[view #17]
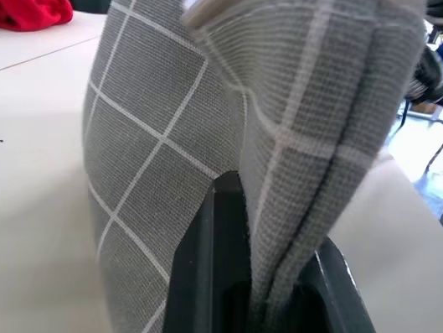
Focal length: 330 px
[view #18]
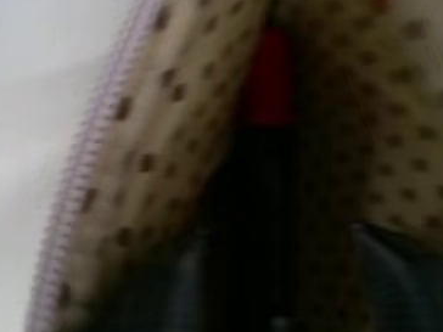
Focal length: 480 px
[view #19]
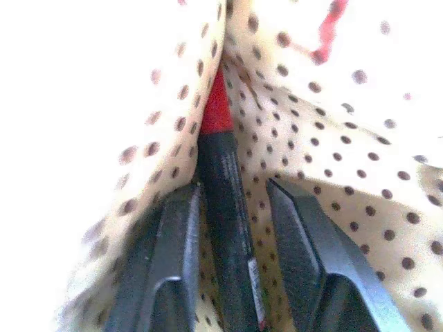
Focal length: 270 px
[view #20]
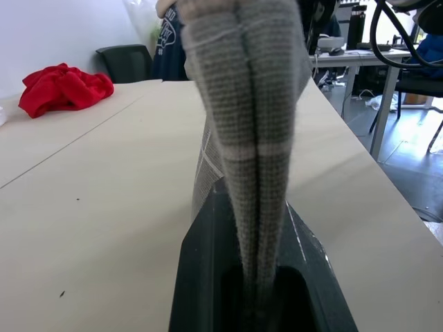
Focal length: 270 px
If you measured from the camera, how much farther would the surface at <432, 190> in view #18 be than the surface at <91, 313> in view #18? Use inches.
0.8 inches

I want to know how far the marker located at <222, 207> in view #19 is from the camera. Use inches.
3.8 inches

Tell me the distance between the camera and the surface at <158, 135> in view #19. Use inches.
2.8 inches

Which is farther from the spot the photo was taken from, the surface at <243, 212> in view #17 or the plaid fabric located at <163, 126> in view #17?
the plaid fabric located at <163, 126> in view #17

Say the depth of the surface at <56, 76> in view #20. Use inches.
20.7 inches

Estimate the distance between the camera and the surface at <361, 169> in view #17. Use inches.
2.2 inches

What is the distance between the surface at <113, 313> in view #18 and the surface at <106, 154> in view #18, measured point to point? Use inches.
1.0 inches

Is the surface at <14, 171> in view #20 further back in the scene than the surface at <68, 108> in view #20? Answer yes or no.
no

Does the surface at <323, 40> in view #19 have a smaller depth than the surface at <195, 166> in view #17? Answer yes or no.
yes

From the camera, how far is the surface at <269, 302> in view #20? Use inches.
2.4 inches

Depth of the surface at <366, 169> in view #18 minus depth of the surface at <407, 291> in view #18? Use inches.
1.5 inches

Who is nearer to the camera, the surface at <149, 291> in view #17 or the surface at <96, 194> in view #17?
the surface at <149, 291> in view #17

